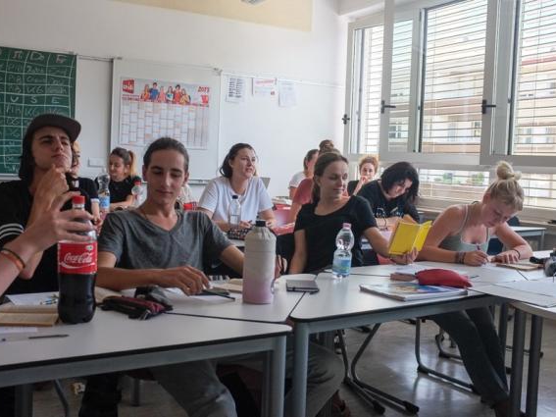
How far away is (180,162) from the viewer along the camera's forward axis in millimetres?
2099

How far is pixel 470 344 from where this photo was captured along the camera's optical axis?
246 cm

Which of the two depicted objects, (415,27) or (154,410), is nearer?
(154,410)

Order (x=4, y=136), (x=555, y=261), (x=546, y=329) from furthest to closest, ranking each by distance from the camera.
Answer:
(x=4, y=136) → (x=546, y=329) → (x=555, y=261)

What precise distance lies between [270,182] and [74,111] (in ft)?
7.49

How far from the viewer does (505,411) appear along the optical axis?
2399 millimetres

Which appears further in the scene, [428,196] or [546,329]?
[428,196]

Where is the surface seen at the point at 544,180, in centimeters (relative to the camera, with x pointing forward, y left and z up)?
(475, -219, 23)

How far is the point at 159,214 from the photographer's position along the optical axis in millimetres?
2071

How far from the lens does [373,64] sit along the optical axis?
22.5 feet

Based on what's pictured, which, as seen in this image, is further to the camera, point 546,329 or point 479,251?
point 546,329

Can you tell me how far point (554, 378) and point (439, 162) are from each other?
8.59 feet

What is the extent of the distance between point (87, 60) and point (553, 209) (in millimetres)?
4422

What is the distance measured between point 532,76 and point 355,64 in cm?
266

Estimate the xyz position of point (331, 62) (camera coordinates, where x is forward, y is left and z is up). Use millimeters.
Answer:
(6982, -653, 1769)

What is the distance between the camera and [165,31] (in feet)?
19.5

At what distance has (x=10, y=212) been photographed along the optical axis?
72.6 inches

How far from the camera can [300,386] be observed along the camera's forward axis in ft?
5.39

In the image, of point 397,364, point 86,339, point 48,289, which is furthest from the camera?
point 397,364

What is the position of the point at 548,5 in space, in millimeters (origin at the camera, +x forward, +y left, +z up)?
(4520, -2111, 1583)

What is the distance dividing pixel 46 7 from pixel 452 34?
3.82 metres

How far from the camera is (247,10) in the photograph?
638cm

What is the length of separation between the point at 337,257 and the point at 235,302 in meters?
0.66
